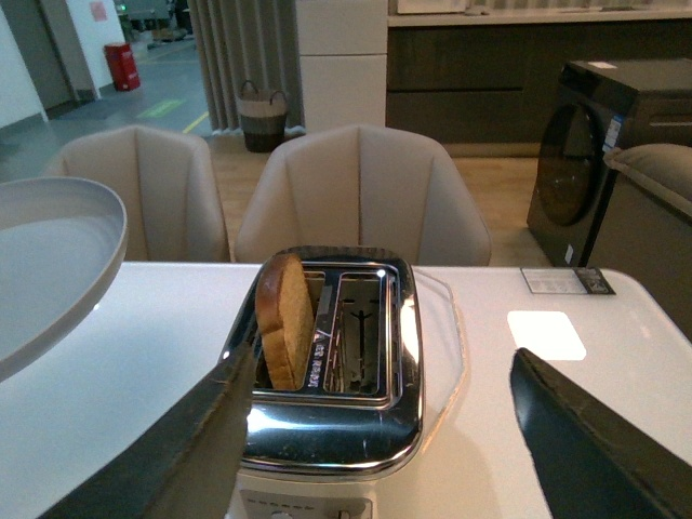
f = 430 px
1. is the bread located at column 284, row 319 on the gripper's right side
No
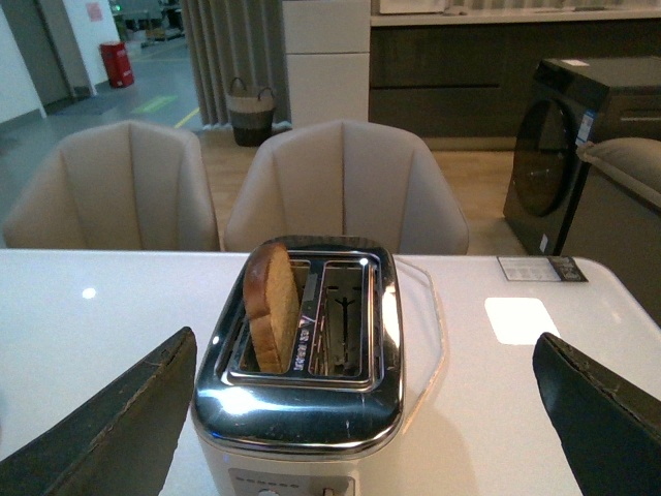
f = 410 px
2. is the bread located at column 272, row 304 on the gripper's right side
No
